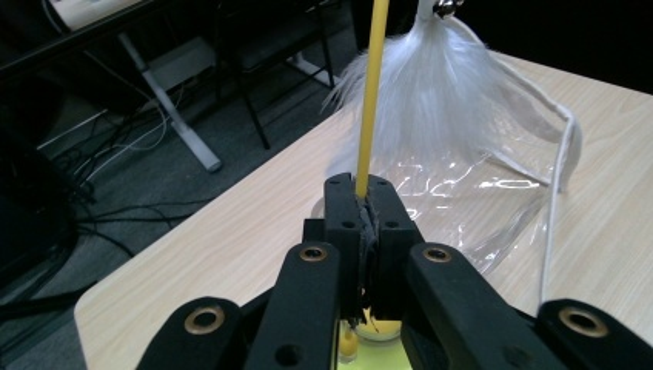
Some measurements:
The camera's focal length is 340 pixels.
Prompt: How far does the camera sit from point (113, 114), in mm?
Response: 1950

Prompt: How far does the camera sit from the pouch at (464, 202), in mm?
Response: 436

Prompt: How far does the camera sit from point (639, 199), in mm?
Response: 392

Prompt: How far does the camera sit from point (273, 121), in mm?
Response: 1674

